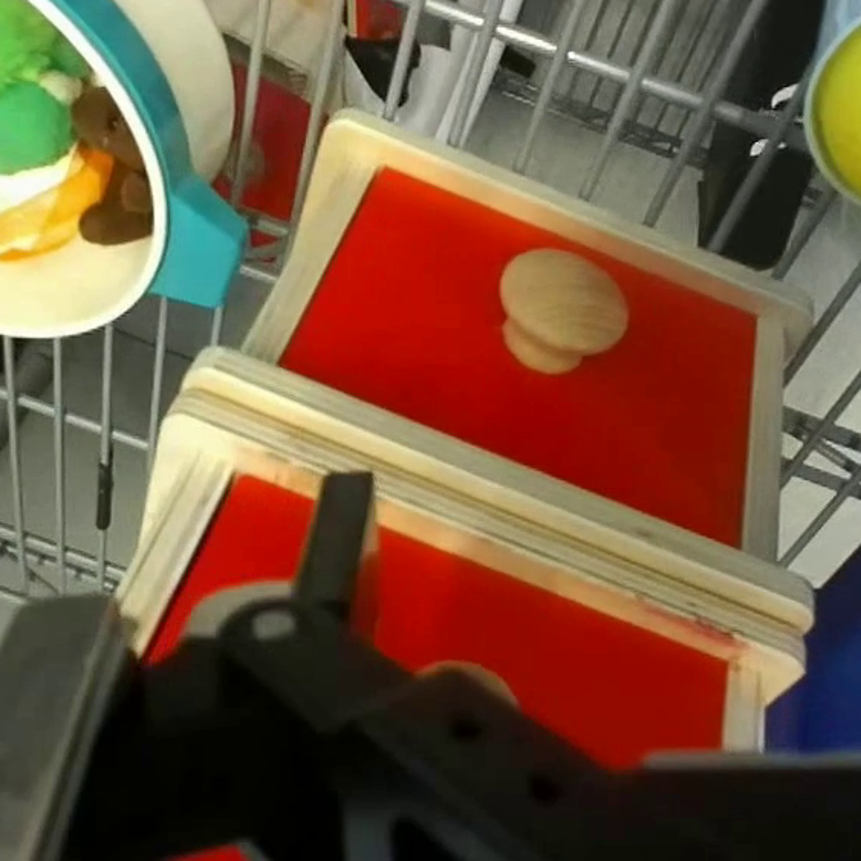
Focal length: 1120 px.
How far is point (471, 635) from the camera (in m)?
0.226
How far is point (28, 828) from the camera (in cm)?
8.6
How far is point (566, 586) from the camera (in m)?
0.237
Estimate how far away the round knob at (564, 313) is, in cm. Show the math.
Physical span ≈ 3.0 cm
Edges: (559, 249), (569, 369)
Span in the image = √((569 − 559)² + (369 − 249)²) = 120 px
Depth = focal length × physical span ÷ span in the image = 1120 × 3.0 ÷ 120 = 28.0 cm
